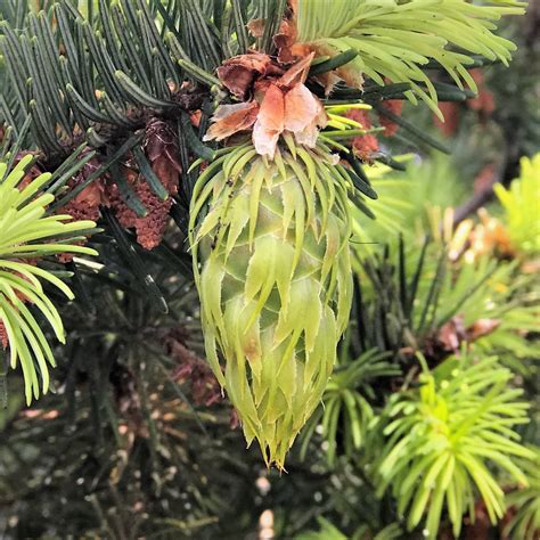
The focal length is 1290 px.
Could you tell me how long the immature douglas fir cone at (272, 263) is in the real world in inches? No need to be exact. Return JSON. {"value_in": 2}
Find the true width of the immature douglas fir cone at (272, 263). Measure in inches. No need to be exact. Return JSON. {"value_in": 1}
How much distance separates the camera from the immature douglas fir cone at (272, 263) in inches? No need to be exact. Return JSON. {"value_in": 7}
